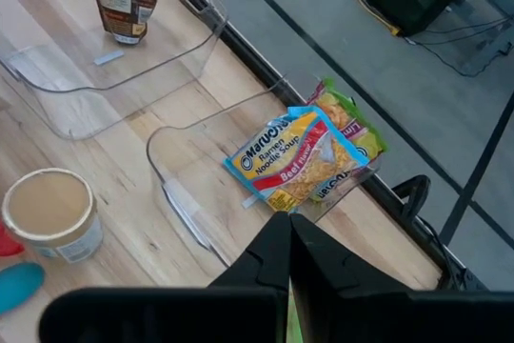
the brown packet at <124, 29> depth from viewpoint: 43.0cm
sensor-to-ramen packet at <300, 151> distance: 36.6cm
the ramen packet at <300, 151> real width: 12.9cm
